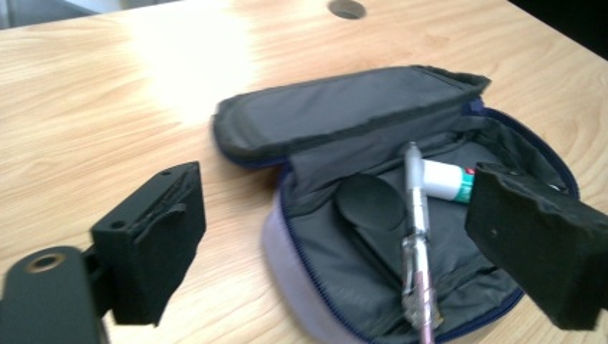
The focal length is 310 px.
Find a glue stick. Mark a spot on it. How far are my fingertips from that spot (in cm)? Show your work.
Where the fingertips would meet: pixel (331, 177), depth ≈ 11.2 cm
Glue stick: pixel (448, 178), depth ≈ 21.7 cm
Ahead = object depth − fingertip depth = 21.7 − 11.2 = 10.5 cm
Right of the fingertips ≈ 9.1 cm
Down from the fingertips ≈ 0.2 cm
Straight-line distance = √(ahead² + right² + down²) = √(10.5² + 9.1² + 0.2²) = 13.9 cm
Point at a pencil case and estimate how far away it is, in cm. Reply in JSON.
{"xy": [330, 128], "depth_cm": 20.9}
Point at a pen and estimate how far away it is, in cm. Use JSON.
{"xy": [423, 317], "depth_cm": 15.6}
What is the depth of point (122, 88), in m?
0.27
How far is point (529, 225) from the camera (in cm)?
7.3
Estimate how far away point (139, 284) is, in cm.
6.4
